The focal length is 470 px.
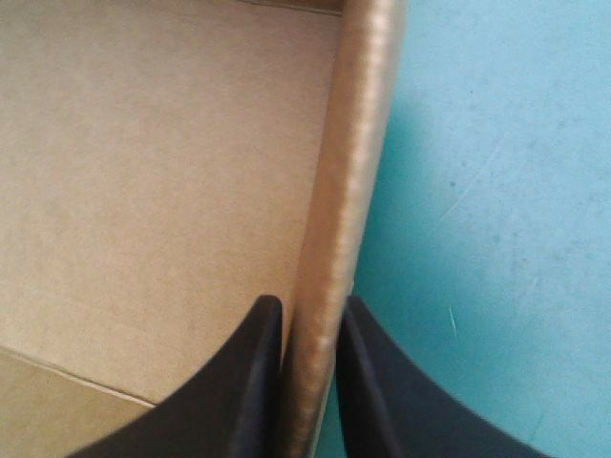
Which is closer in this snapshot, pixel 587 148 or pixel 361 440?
pixel 361 440

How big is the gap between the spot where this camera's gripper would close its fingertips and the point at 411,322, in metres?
0.086

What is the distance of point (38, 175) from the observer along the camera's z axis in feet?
0.745

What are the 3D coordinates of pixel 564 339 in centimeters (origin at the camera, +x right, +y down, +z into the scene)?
(9.8, 5.0, 17.9)

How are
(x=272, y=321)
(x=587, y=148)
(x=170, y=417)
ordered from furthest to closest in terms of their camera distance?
1. (x=587, y=148)
2. (x=272, y=321)
3. (x=170, y=417)

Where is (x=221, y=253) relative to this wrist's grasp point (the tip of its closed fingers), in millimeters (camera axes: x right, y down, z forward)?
(-38, -12, 83)

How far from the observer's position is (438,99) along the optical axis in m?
0.199

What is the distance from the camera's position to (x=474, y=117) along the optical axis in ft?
0.638

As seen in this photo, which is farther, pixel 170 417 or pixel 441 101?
pixel 441 101

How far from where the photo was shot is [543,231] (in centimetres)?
18.4

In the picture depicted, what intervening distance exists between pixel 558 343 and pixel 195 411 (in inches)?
6.24

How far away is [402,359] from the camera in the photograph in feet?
0.292

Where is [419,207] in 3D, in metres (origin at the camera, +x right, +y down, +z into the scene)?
(0.048, 0.000, 0.198)

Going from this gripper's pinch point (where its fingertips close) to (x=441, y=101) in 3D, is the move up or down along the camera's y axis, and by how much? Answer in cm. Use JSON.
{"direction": "up", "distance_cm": 7.6}

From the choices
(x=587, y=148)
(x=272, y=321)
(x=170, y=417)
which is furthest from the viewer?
(x=587, y=148)

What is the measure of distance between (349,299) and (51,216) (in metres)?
0.173

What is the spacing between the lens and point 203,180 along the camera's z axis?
207 mm

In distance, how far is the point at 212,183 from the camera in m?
0.206

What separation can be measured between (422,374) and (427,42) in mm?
158

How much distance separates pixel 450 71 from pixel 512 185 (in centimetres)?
5.4

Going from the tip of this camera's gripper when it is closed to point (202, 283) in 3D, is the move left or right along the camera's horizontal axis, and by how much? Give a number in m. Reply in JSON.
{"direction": "left", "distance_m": 0.046}

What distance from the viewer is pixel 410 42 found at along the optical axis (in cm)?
20.4

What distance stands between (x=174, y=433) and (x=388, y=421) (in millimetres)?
30

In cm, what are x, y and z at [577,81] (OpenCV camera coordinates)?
(10.6, -4.9, 18.6)

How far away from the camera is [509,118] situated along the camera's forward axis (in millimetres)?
191

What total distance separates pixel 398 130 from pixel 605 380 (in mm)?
123

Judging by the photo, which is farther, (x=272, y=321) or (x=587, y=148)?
(x=587, y=148)
